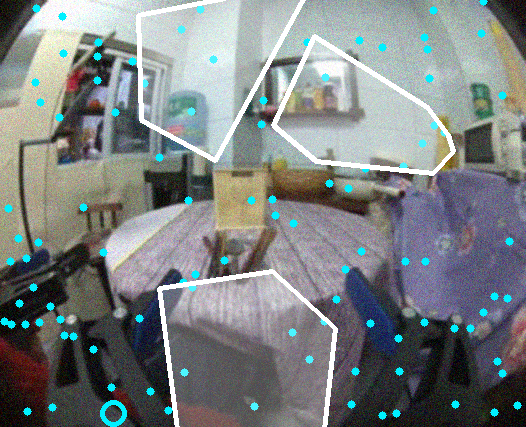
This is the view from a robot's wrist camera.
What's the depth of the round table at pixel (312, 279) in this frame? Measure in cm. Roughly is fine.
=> Roughly 29 cm.
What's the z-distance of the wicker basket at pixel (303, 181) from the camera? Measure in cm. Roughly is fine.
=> Roughly 105 cm.
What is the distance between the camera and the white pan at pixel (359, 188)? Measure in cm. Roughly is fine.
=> Roughly 89 cm.
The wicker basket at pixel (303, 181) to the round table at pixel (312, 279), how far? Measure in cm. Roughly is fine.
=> Roughly 82 cm.
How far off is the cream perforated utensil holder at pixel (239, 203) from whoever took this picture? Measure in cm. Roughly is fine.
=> Roughly 51 cm.
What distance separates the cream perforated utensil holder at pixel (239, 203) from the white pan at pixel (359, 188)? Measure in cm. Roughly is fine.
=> Roughly 65 cm.
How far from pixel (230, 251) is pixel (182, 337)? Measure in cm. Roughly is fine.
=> Roughly 19 cm.
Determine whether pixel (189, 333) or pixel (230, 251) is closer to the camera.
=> Pixel (189, 333).
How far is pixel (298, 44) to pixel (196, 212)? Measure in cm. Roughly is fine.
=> Roughly 156 cm.
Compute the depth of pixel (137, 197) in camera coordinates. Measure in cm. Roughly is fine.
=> Roughly 111 cm.
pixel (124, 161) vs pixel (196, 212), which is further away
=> Pixel (124, 161).
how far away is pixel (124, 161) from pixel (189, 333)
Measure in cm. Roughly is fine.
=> Roughly 116 cm.
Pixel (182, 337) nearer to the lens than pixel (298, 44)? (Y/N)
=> Y.
